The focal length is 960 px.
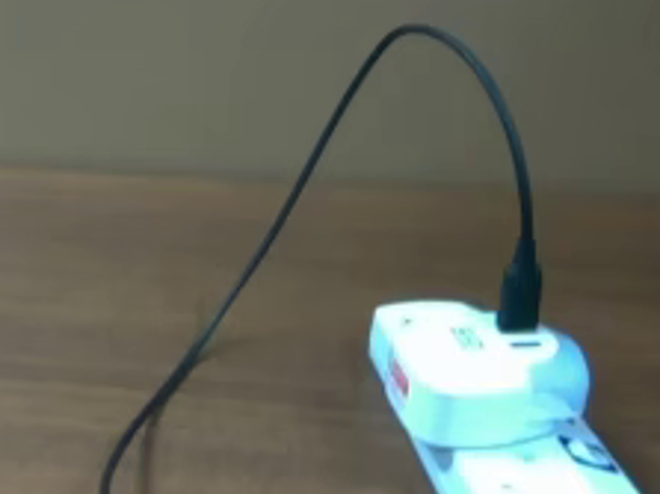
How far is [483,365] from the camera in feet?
1.233

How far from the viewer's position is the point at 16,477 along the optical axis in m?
0.368

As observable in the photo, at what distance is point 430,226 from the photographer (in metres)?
0.610

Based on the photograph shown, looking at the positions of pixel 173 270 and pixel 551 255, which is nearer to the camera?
pixel 173 270

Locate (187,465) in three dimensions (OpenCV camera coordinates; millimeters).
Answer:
(-59, 89, 390)

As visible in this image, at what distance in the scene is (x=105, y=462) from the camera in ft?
1.256

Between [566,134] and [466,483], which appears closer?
[466,483]

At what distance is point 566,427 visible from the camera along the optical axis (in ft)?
1.302

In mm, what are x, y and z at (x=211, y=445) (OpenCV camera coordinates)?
(-51, 83, 404)

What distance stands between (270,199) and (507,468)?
291 millimetres

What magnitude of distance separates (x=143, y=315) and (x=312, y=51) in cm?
22.4

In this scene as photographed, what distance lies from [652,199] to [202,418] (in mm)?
384

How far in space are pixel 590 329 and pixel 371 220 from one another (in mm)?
148

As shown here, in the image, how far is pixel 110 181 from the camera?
0.622 meters

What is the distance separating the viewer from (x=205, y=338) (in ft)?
1.553

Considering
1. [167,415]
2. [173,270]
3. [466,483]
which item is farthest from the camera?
[173,270]

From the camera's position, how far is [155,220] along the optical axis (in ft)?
1.904

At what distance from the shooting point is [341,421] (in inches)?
16.85

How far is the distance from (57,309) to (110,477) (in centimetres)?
13.1

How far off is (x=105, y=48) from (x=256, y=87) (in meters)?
0.102

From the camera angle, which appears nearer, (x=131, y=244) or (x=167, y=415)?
(x=167, y=415)

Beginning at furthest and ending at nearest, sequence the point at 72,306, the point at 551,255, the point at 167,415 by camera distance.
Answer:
the point at 551,255
the point at 72,306
the point at 167,415

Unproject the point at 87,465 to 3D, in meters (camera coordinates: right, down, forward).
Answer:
(-0.099, 0.089, 0.381)
